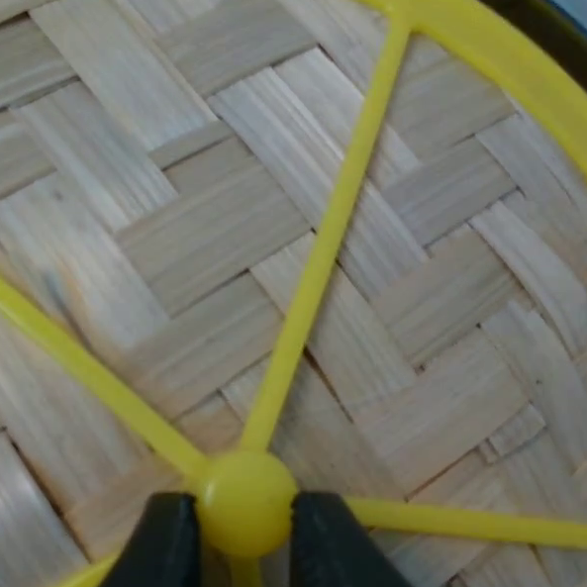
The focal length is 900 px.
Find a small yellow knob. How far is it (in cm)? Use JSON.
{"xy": [244, 487], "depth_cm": 11.6}
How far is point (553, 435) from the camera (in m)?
0.14
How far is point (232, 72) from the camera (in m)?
0.15
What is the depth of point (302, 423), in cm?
12.9
